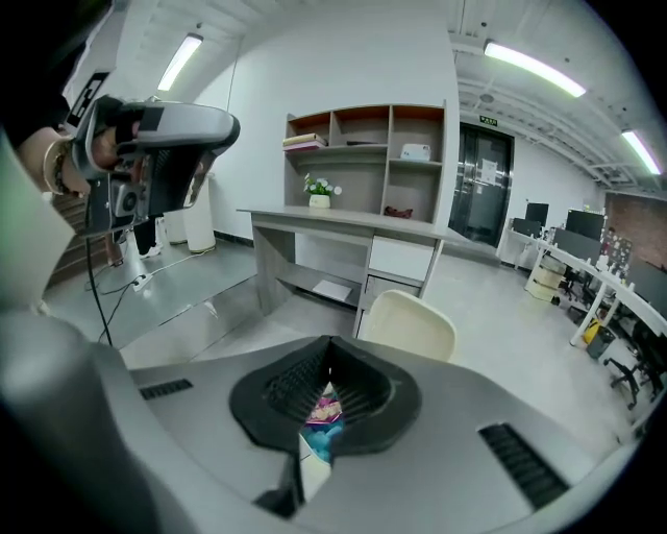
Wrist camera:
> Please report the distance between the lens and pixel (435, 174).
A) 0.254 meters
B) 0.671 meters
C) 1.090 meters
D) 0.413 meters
B
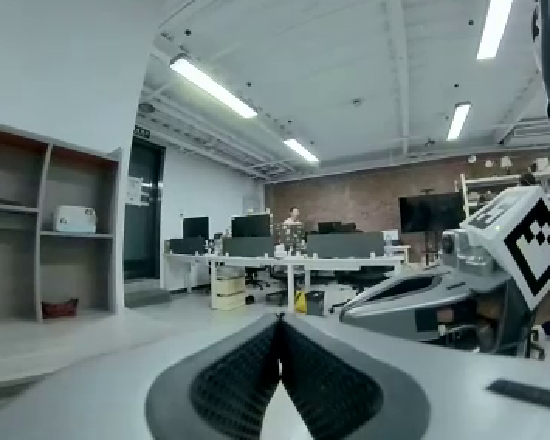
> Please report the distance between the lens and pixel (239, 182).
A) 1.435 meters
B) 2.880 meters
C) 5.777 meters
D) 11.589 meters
C
